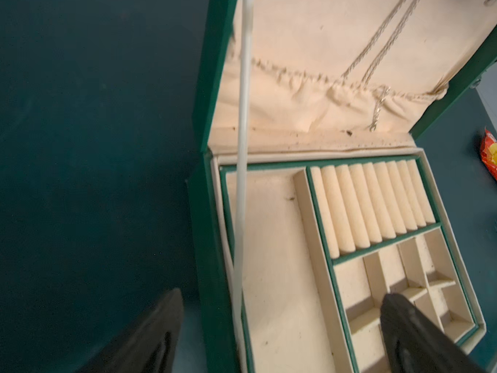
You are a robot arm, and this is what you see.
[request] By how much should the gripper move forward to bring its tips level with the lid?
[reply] Close to 112 millimeters.
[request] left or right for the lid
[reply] Looks like right.
